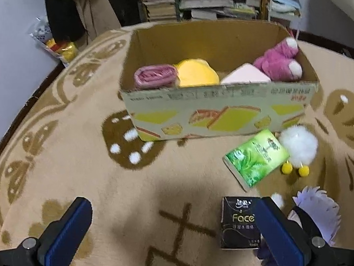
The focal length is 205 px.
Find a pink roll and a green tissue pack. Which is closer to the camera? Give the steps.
Pink roll: at (155, 76), depth ~ 20.0 cm
Green tissue pack: at (256, 157), depth ~ 24.3 cm
Depths: 20.0 < 24.3
Answer: pink roll
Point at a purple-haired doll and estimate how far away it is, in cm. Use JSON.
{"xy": [315, 217], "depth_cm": 17.4}
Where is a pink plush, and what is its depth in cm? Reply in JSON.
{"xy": [279, 59], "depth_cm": 24.8}
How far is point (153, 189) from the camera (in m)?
0.268
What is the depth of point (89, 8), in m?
0.896
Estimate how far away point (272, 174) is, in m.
0.260
